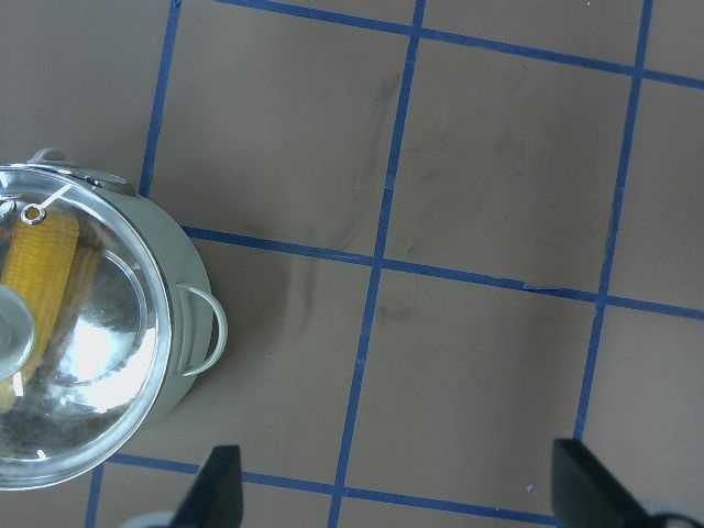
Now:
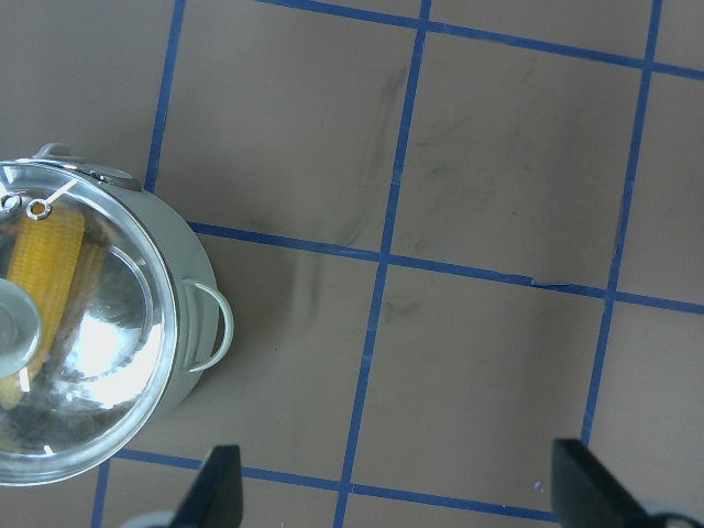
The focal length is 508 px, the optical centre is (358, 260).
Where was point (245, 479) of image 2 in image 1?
[243, 480]
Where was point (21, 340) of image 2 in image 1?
[15, 345]
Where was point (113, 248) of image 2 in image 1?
[108, 252]
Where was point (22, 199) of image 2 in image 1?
[16, 204]
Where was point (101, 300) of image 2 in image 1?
[95, 305]
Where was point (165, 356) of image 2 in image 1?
[159, 360]
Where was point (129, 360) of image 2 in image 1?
[123, 364]
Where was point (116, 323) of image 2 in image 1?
[109, 328]
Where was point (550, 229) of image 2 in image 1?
[542, 234]
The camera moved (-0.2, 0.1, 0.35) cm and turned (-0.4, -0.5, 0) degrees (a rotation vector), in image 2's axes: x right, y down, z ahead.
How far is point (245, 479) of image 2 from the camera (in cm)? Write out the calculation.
In image 1: (243, 480)
Lens distortion: small
Without the rotation = (243, 480) rotated by (0.4, 0.5, 0) degrees = (248, 475)
Disparity in y = 475 - 479 = -4 px, too small to triangulate
Estimated depth ≈ 51.8 cm
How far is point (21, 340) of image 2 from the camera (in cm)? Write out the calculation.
In image 1: (15, 345)
Lens distortion: small
Without the rotation = (15, 345) rotated by (0.4, 0.5, 0) degrees = (22, 341)
Disparity in x = 22 - 21 = 1 px, too small to triangulate
Estimated depth ≈ 34.1 cm
